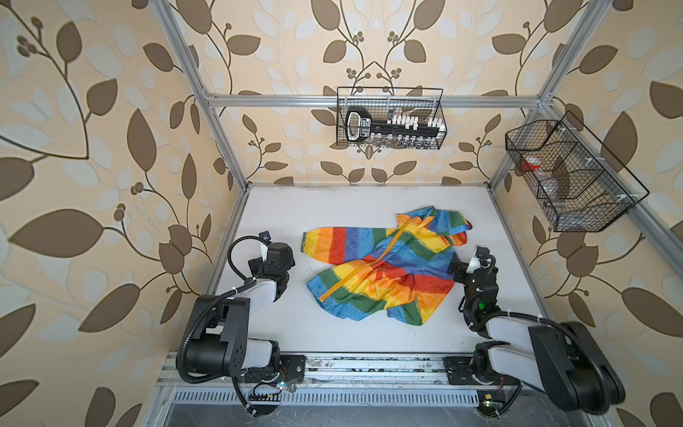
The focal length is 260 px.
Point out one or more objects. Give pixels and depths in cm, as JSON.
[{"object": "red lidded clear container", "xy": [531, 163], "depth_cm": 81.9}, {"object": "black white tool in basket", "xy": [360, 126], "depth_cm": 84.9}]
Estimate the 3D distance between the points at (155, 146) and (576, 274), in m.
1.297
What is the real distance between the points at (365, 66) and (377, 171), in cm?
46.9
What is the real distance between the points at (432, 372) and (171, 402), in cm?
72.7
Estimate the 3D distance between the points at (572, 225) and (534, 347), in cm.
36.7
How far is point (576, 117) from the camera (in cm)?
76.7
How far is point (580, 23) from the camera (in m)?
0.753
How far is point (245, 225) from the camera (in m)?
1.105
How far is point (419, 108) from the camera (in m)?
0.936
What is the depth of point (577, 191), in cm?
74.9
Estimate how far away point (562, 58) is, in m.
0.819
